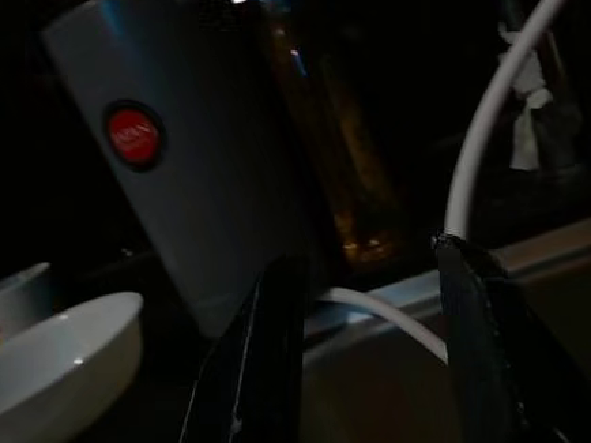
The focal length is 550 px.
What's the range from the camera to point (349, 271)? 44.1 centimeters, roughly.
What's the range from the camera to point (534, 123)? 38.6 centimeters, roughly.
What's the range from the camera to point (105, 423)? 36.6 centimeters, roughly.
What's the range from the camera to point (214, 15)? 35.9 centimeters, roughly.
